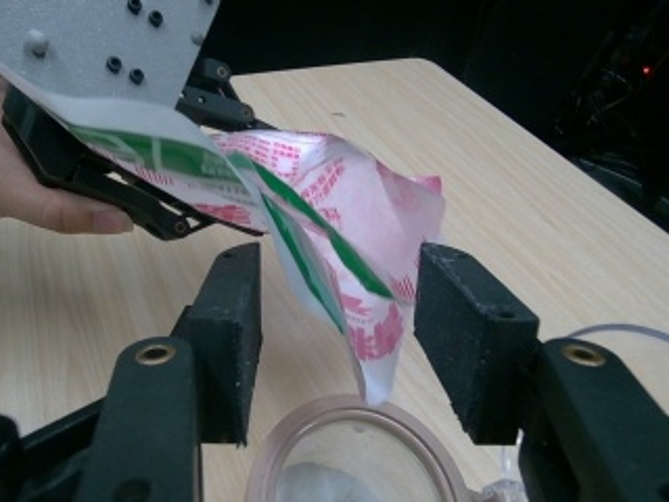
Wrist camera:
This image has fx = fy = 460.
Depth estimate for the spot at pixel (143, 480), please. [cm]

4.7 centimeters

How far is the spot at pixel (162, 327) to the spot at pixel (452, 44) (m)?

1.522 meters

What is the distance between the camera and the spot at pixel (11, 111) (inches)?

6.3 inches

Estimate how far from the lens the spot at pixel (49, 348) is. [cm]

26.0 centimeters

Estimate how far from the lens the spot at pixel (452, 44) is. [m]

1.526 meters

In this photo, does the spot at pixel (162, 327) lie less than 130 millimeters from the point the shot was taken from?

No

